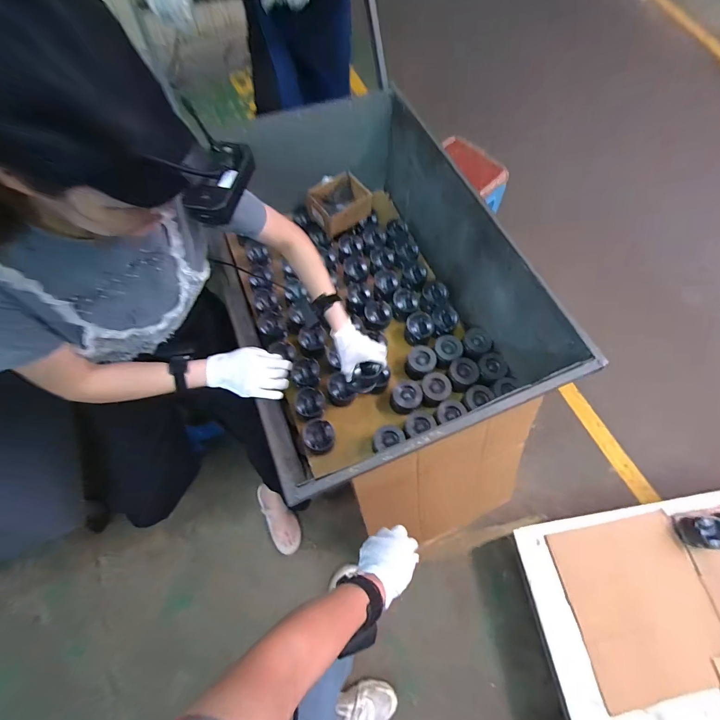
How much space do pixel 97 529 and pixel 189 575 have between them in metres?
0.352

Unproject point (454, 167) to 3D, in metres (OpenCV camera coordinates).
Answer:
(0.274, -0.560, 1.026)

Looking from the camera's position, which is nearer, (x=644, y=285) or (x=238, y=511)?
(x=238, y=511)

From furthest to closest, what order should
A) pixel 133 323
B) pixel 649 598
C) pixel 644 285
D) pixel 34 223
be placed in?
pixel 644 285, pixel 649 598, pixel 133 323, pixel 34 223

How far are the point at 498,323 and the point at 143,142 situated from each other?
3.227 ft

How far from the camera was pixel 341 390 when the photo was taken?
3.571 ft

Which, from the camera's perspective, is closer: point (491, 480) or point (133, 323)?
point (133, 323)

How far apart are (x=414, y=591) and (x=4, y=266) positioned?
4.121 ft

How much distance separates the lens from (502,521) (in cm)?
122.1

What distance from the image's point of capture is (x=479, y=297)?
1141 mm

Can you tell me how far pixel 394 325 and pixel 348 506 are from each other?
0.626 meters

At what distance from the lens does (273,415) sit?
0.730 m

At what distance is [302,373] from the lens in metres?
1.120

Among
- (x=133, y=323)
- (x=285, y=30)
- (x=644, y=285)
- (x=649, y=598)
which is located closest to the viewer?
(x=133, y=323)

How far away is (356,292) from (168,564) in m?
1.149

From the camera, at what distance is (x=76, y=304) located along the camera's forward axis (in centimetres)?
55.3

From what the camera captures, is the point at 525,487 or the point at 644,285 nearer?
the point at 525,487

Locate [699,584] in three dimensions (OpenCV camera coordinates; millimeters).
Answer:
(973, 645, 1012)

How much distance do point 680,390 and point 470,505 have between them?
1.172m

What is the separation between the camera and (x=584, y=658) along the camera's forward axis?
0.942 metres

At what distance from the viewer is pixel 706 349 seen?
1560 millimetres

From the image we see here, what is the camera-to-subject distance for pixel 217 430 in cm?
113.9

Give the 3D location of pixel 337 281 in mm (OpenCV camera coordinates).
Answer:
(-82, -278, 1257)
